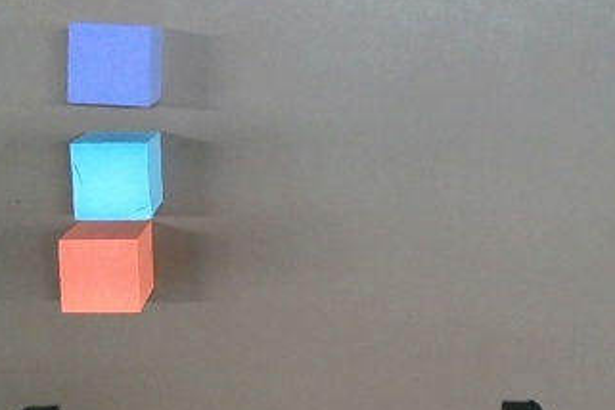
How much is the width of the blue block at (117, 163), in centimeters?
6.7
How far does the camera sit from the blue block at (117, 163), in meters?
0.562
